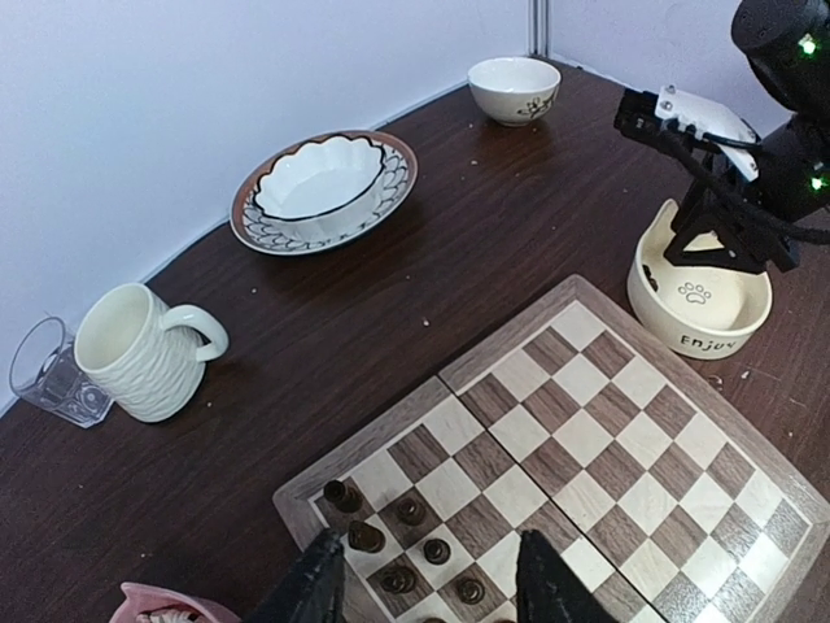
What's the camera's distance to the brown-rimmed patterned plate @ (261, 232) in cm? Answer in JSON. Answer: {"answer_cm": 42.4}
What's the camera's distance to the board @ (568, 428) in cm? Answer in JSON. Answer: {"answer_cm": 26.8}
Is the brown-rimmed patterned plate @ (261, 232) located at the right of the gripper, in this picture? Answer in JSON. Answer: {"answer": false}
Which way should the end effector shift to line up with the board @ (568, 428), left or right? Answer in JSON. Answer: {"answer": "right"}
